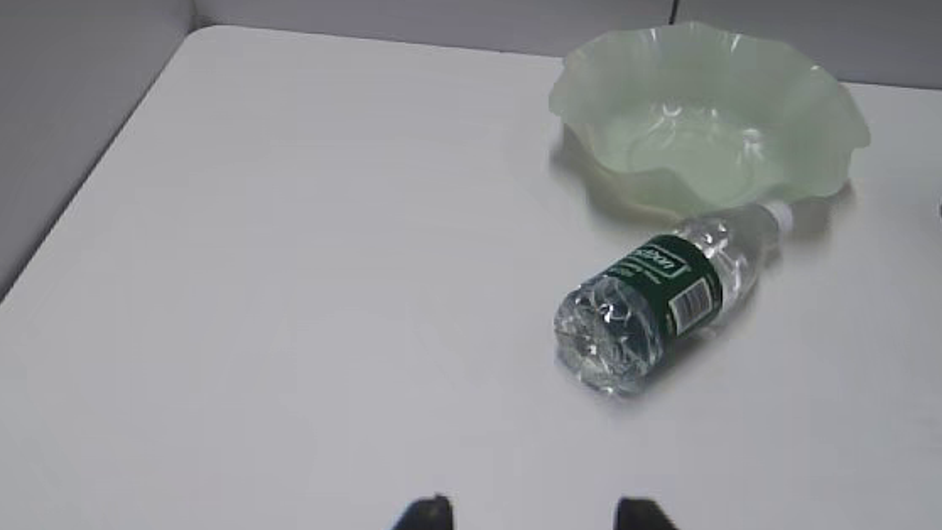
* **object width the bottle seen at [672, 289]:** 5.6 cm.
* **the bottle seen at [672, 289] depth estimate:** 44.0 cm.
